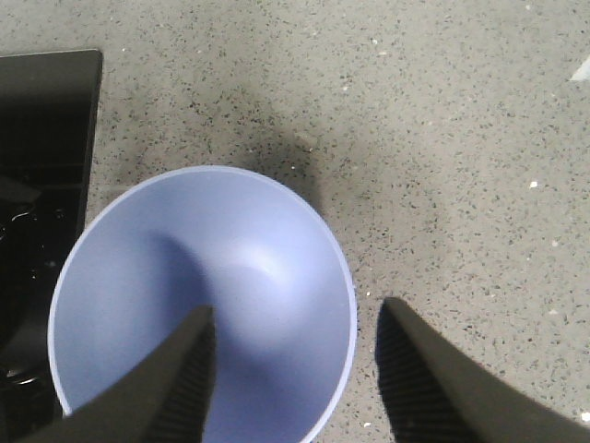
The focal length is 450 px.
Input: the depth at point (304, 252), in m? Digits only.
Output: 0.244
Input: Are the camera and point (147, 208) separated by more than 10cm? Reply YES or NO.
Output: YES
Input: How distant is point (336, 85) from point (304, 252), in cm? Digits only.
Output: 13.6
